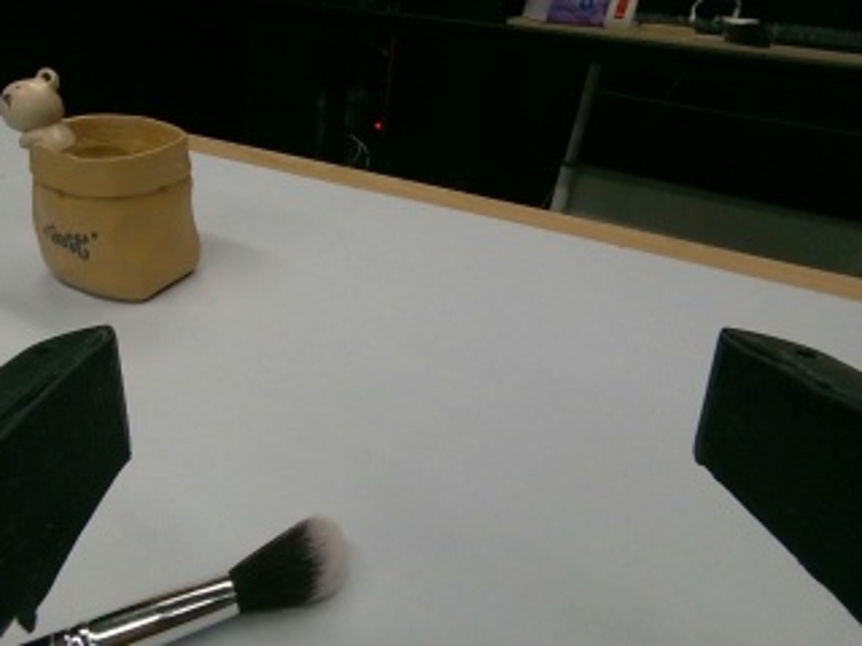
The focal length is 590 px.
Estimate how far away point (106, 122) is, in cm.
31.4
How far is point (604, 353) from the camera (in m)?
0.28
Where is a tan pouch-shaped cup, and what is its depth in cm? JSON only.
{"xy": [114, 222], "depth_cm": 27.6}
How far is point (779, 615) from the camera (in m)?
0.17
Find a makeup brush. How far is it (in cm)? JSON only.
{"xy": [289, 574], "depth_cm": 16.1}
